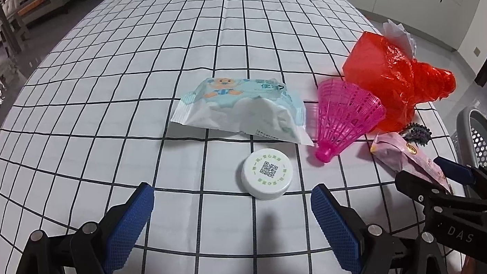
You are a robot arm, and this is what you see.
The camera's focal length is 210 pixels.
> check: width of the white bottle cap seen at <267, 172> < 3.3 inches?
yes
> What's the distance to the white bottle cap seen at <267, 172> from the camera position in inches? A rough figure will do. Say it as you would aloud.
six inches
